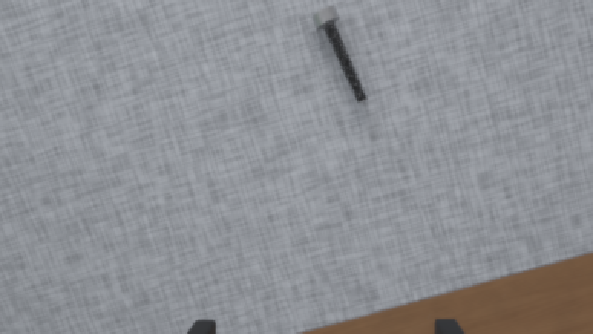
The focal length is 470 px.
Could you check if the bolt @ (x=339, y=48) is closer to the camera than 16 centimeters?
no
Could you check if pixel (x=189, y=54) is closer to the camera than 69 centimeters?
yes
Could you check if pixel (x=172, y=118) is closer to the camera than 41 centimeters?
yes
